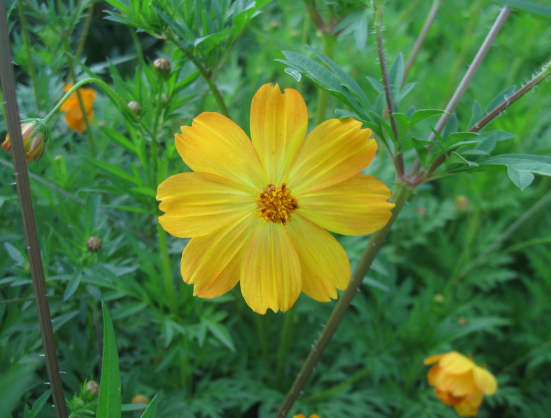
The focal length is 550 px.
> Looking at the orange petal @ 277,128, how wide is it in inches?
around 0.6 inches
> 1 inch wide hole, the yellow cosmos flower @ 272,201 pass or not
nope
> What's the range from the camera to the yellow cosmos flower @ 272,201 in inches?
around 5.9 inches
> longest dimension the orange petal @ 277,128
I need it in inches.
around 1.0 inches
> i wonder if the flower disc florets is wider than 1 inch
nope
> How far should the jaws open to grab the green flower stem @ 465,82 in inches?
around 0.1 inches
